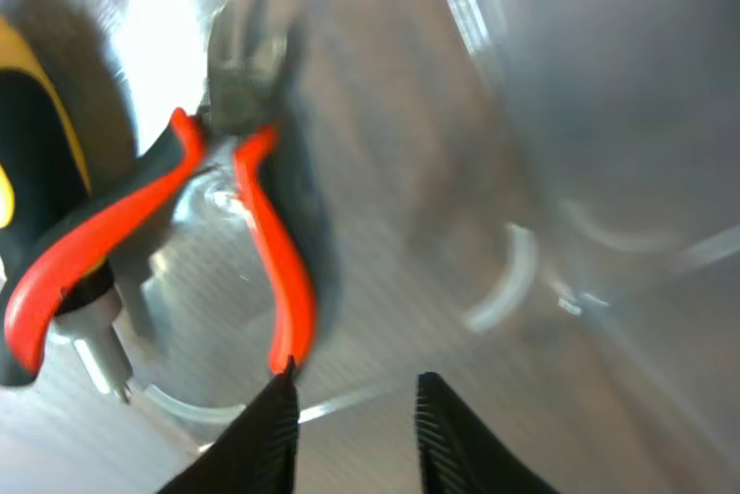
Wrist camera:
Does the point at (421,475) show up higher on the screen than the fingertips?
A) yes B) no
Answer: B
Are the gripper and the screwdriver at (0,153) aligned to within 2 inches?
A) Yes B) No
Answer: B
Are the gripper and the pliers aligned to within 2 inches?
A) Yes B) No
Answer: B
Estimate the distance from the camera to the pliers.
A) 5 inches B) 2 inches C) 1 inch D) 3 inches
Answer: A
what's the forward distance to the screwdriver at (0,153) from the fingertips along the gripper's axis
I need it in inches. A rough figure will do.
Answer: 1 inch.
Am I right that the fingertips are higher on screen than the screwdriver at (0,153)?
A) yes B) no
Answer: B
